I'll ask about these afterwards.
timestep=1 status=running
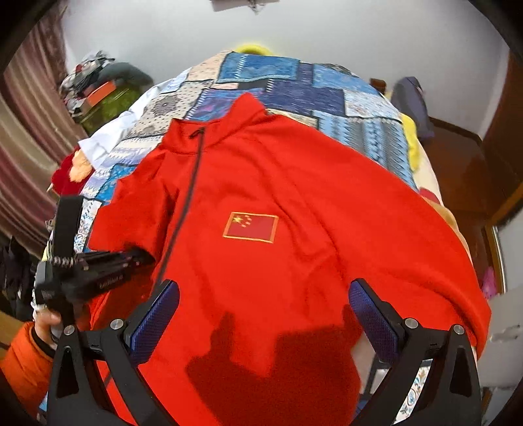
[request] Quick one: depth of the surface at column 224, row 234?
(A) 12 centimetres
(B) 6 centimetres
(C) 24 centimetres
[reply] C
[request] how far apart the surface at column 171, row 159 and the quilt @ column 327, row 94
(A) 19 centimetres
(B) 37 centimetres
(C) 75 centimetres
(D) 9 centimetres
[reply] B
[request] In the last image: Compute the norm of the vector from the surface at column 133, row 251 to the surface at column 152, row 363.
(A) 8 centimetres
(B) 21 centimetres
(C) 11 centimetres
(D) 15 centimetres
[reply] D
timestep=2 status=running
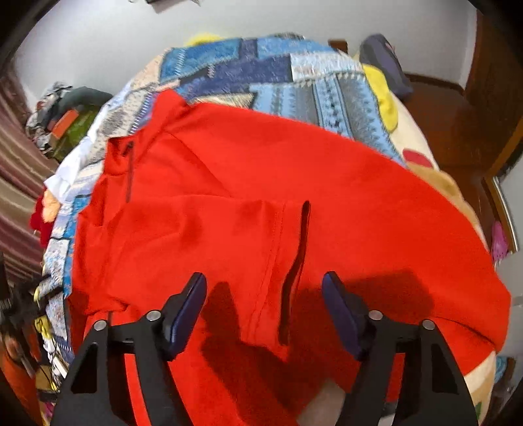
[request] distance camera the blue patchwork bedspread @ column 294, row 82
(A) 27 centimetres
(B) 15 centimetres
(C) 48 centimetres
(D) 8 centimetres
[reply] A
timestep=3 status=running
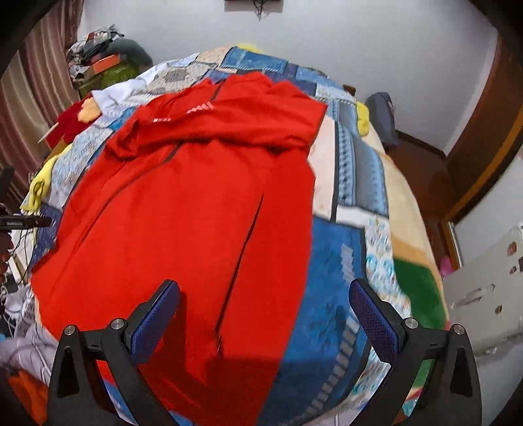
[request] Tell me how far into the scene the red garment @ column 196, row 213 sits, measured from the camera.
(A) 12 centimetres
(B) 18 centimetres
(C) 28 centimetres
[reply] B
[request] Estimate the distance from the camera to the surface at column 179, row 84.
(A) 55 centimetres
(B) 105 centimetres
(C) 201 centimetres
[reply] A
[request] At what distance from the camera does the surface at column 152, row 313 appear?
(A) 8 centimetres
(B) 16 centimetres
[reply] A
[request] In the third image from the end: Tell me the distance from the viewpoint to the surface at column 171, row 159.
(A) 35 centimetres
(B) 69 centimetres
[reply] A
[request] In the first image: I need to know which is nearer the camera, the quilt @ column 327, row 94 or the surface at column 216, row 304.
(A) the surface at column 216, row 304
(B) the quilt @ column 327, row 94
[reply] A
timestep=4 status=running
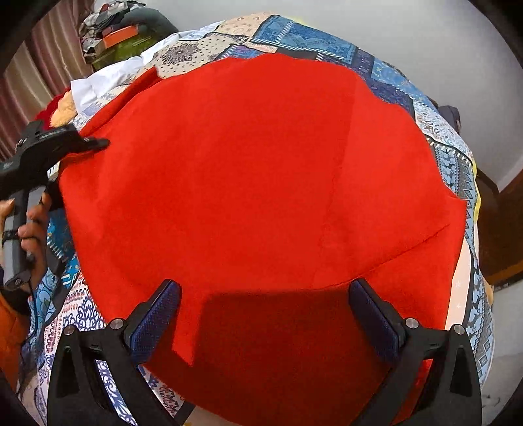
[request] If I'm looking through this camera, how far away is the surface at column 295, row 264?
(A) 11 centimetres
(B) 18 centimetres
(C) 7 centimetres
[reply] A
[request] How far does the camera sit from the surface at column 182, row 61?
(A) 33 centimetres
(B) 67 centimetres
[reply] A
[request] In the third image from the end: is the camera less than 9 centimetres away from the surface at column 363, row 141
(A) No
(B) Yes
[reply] A
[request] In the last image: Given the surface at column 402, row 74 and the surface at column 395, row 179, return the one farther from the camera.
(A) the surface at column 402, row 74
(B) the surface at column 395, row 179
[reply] A
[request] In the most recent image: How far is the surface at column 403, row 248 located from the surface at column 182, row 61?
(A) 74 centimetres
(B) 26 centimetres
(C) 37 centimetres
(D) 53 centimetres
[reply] D
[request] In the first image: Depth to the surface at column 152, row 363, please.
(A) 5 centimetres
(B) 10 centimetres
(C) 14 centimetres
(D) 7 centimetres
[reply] C
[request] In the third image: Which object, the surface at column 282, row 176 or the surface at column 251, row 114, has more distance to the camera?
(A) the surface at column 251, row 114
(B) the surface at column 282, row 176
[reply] A
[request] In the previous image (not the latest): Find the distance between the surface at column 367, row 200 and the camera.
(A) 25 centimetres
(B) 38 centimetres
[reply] A
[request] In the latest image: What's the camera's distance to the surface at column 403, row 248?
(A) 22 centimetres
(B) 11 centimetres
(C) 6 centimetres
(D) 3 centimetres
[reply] B
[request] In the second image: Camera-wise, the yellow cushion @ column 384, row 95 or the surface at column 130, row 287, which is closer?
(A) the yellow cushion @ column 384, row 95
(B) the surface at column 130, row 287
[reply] B
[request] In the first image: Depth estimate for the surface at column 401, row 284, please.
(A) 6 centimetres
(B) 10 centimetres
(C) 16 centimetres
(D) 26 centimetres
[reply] C
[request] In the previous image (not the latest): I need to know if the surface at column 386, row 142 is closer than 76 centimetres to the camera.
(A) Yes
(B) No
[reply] B
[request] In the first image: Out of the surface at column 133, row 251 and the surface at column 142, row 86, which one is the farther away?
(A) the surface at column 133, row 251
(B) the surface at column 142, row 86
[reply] B
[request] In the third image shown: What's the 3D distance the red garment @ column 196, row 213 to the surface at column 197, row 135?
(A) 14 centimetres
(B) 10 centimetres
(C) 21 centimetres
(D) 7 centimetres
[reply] C
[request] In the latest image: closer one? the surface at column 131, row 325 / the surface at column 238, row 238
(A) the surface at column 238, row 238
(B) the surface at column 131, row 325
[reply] B
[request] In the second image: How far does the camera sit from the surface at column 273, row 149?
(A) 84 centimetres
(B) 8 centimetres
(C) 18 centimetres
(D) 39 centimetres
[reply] C
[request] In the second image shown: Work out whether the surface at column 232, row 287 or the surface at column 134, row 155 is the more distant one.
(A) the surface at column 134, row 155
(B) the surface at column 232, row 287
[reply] A
